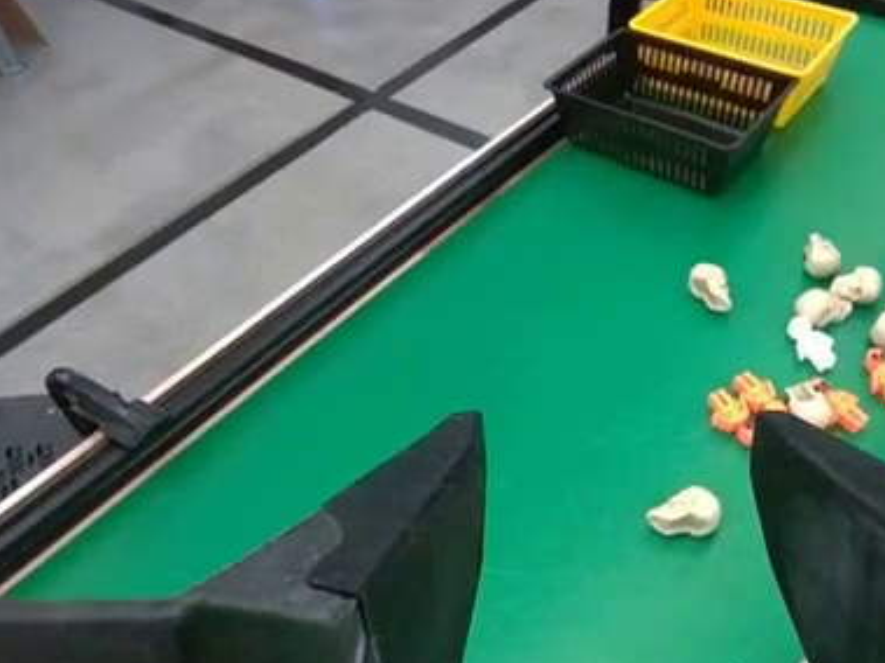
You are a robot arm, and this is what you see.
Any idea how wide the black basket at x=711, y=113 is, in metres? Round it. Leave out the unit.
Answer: 0.15
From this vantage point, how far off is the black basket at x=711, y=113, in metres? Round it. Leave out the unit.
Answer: 0.58
